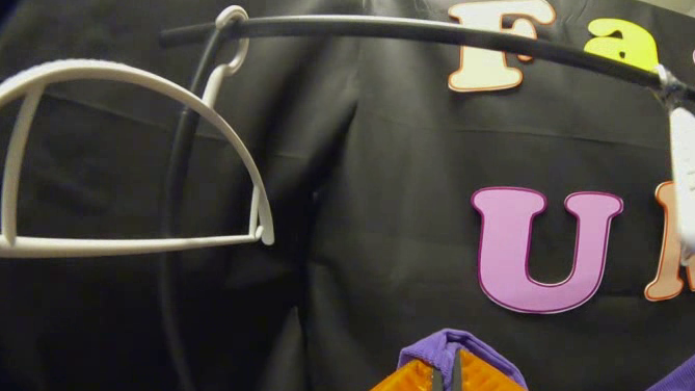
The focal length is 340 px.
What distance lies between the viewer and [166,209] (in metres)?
0.19

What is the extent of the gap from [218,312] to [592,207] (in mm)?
685

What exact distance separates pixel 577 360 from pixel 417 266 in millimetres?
395

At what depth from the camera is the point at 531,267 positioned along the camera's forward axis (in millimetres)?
533

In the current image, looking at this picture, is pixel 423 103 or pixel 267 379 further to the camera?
pixel 423 103

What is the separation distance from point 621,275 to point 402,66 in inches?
27.16

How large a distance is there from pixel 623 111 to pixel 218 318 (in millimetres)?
881

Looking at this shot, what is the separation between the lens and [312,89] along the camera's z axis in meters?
0.61

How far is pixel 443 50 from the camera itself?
2.209 feet

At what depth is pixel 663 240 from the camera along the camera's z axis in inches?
16.43

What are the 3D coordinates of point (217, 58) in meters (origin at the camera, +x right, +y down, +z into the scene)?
(-0.101, -0.107, 0.209)

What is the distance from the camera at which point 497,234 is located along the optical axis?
0.57 metres

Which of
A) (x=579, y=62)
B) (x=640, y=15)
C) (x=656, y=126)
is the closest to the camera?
(x=579, y=62)

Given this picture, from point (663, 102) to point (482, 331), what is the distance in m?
0.53

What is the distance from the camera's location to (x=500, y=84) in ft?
2.01

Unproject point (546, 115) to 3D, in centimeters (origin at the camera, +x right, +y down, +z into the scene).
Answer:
(39.4, -19.0, 56.6)

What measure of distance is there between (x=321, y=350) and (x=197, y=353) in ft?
0.91

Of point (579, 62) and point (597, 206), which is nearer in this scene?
point (579, 62)

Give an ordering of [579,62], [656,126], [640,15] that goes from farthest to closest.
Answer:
1. [640,15]
2. [656,126]
3. [579,62]

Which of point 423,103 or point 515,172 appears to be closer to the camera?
point 515,172

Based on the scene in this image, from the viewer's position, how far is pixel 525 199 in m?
0.56

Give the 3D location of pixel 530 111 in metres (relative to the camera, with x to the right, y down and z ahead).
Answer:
(0.362, -0.200, 0.581)

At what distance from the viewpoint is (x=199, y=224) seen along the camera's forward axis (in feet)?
1.36
